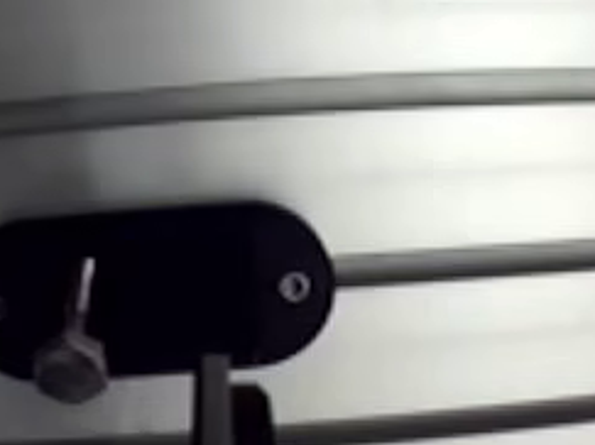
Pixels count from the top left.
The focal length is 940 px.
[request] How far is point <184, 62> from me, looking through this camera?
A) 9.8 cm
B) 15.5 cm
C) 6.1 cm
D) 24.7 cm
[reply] D) 24.7 cm
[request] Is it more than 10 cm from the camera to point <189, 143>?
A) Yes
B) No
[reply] A) Yes
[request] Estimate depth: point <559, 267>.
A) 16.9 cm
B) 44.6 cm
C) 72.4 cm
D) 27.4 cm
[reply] D) 27.4 cm
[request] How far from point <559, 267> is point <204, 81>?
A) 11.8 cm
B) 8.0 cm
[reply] A) 11.8 cm
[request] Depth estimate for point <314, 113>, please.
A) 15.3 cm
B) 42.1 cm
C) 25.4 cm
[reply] C) 25.4 cm
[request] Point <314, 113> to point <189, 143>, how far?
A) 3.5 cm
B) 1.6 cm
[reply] A) 3.5 cm
